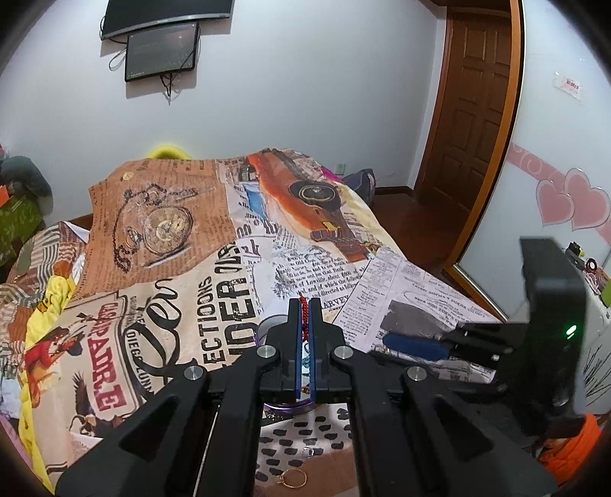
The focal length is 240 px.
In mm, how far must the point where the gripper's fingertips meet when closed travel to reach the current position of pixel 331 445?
136

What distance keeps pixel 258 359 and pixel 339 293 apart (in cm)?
24.0

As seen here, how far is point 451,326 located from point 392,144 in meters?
1.86

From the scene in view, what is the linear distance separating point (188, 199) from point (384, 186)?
6.130 feet

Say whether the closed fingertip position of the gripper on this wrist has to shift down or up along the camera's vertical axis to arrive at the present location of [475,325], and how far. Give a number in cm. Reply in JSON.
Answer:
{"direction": "down", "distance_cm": 3.2}

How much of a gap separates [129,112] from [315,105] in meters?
1.13

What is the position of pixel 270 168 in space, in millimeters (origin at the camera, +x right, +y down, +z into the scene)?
(-116, -251, 723)

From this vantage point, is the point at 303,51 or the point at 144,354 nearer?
the point at 144,354

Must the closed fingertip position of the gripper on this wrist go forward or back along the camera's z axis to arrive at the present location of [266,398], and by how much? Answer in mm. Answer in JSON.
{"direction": "back", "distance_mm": 64}

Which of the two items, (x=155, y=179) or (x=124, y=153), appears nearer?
(x=155, y=179)

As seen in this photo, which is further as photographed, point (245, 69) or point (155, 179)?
point (245, 69)

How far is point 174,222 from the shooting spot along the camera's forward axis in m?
0.48

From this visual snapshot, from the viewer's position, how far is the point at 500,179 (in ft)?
2.67

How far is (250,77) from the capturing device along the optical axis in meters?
1.04

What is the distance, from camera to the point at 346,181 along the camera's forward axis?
1561mm

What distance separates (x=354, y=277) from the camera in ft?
1.09

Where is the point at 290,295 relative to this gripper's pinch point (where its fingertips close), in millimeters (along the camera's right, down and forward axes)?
(-20, 28, 163)

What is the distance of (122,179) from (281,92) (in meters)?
1.09

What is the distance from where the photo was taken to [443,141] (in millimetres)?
1587

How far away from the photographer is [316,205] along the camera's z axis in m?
0.66

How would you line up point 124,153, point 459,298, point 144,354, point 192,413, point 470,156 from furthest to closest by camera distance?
1. point 470,156
2. point 124,153
3. point 459,298
4. point 144,354
5. point 192,413

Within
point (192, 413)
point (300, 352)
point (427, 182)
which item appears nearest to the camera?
point (192, 413)

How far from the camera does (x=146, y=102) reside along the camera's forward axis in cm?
86.5

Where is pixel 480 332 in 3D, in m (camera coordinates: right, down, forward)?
(0.140, 0.069, 0.140)

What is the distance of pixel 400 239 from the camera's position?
1555 mm

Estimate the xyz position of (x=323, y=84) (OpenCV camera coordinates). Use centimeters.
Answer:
(10.8, -102.7, 123.6)

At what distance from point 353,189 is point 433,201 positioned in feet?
2.90
